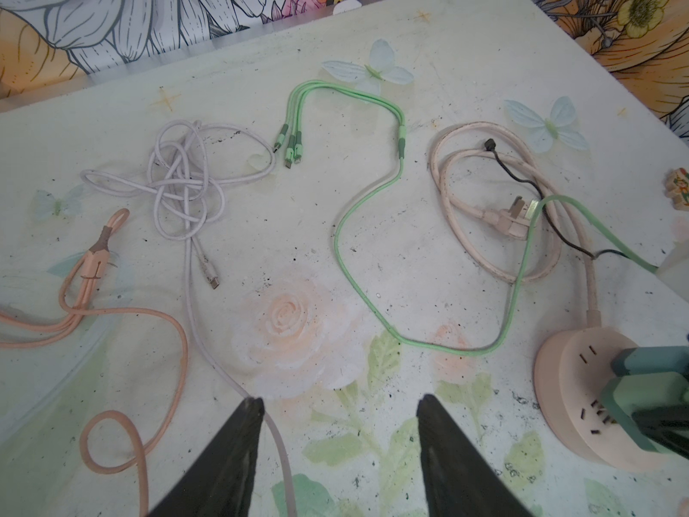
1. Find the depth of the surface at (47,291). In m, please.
0.243 m
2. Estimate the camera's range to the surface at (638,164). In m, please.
0.373 m
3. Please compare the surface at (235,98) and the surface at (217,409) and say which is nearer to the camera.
the surface at (217,409)
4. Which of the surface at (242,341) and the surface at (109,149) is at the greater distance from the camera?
the surface at (109,149)
